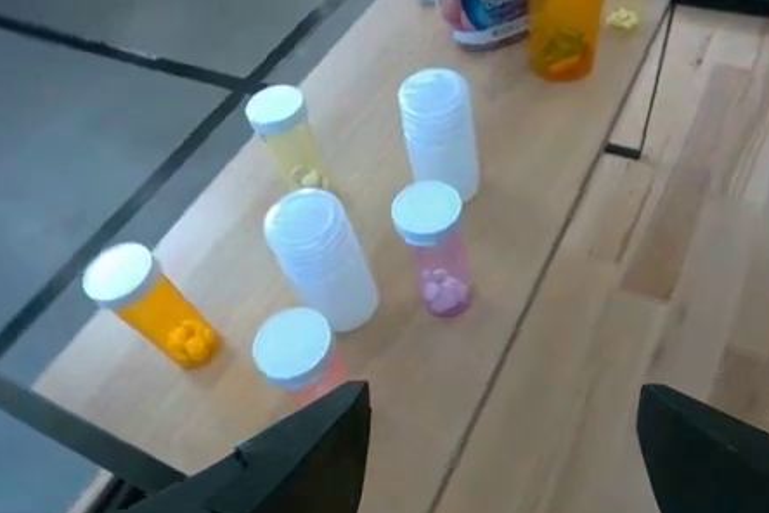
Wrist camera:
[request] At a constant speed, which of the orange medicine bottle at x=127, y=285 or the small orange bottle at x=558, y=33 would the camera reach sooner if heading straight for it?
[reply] the orange medicine bottle
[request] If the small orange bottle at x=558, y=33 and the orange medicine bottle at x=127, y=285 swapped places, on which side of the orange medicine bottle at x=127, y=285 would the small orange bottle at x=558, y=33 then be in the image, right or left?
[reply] left
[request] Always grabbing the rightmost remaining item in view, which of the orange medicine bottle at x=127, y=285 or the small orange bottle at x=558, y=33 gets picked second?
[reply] the orange medicine bottle
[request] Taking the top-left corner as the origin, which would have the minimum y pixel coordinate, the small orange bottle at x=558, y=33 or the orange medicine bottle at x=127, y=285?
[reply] the small orange bottle
